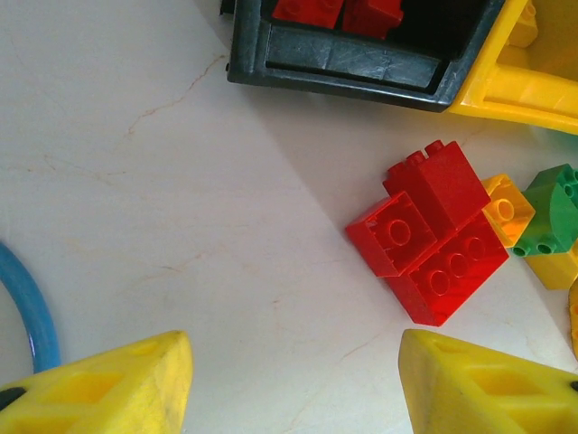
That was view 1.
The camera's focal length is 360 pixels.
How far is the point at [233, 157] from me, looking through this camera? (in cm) 17.8 cm.
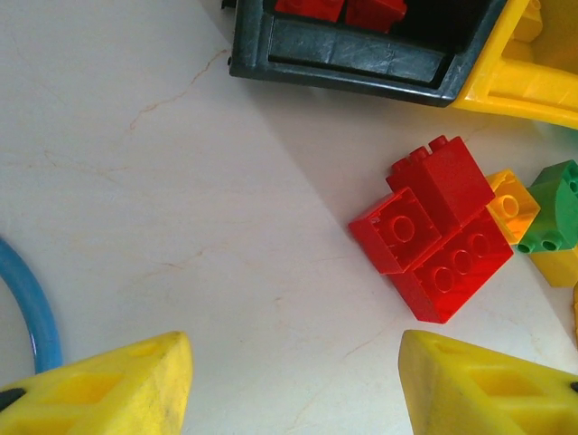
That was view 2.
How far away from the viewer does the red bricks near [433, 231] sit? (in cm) 17.8 cm.
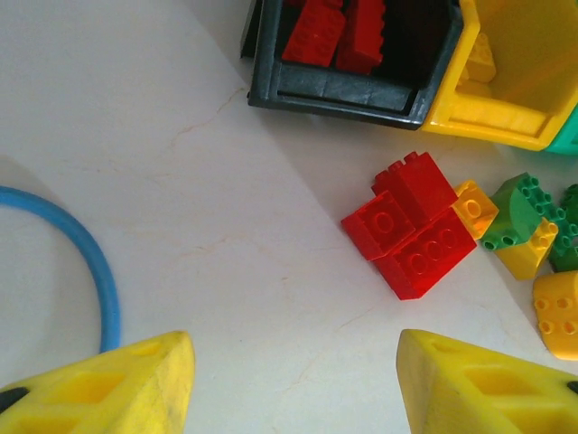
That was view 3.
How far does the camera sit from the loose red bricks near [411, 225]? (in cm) 22.4 cm.
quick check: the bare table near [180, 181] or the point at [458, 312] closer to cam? The bare table near [180, 181].
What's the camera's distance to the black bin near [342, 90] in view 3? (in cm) 21.9 cm.
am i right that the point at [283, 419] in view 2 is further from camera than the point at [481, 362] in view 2 Yes.
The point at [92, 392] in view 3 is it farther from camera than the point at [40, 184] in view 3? No.
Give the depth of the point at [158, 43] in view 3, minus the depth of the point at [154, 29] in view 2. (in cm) 5.5 cm.
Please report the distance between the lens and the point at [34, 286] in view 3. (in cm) 16.9 cm.
